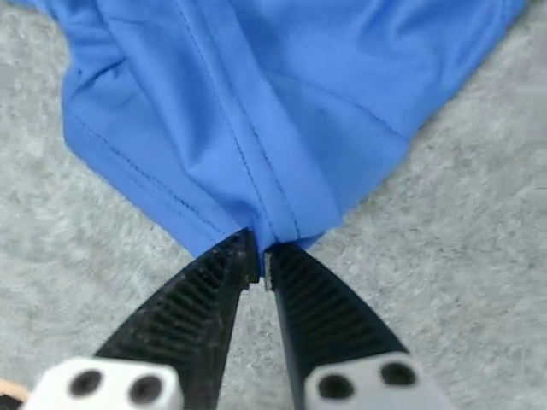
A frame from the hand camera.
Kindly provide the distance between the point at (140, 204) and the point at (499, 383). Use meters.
About 0.231m apart.
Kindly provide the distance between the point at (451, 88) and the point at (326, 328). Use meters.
About 0.118m apart.
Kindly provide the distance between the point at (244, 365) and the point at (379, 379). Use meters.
About 0.158m apart.
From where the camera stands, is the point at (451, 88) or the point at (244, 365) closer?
Closer: the point at (451, 88)
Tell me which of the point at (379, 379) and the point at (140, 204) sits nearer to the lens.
The point at (379, 379), by the look of it.
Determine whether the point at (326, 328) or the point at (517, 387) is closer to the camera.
The point at (326, 328), by the look of it.
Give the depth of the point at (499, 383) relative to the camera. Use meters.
That's 0.231m.
